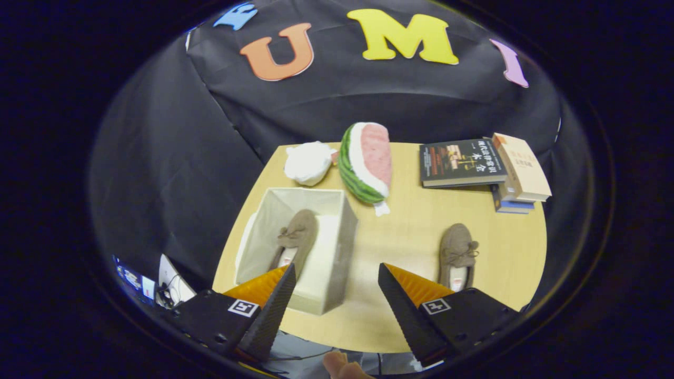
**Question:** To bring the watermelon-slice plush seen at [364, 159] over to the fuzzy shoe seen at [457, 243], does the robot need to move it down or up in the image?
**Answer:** down

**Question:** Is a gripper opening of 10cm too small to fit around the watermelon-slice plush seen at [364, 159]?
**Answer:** yes

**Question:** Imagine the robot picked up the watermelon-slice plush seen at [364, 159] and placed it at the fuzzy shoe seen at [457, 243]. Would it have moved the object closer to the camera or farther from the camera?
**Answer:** closer

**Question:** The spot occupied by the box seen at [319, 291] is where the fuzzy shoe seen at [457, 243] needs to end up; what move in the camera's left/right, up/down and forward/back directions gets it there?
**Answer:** left 30.0cm / down 14.9cm / forward 5.9cm

